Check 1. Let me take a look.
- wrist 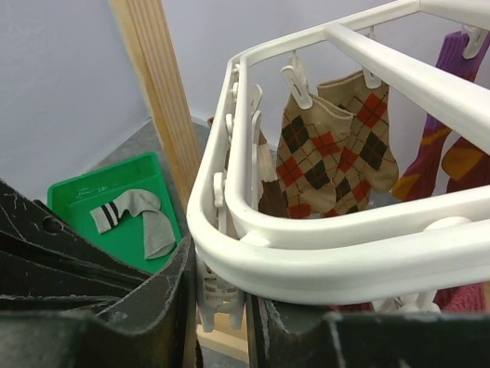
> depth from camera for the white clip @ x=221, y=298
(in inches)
4.8 in
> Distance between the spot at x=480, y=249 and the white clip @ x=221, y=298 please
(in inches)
3.0 in
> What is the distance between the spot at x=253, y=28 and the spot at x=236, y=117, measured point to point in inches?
22.3 in
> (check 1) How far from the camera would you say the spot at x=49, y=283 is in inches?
6.1 in
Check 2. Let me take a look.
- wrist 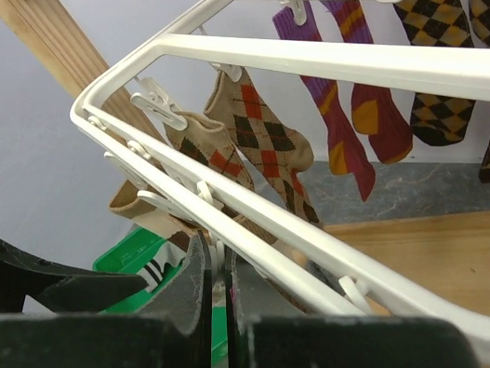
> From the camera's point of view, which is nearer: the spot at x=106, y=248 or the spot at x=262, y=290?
The spot at x=262, y=290
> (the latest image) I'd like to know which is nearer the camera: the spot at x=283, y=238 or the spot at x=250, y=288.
The spot at x=250, y=288
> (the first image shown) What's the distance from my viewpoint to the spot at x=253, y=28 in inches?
27.9 in
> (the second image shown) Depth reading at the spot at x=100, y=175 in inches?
37.1 in
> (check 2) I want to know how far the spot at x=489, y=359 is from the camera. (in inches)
3.5 in
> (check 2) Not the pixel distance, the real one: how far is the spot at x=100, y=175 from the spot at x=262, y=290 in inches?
36.9 in
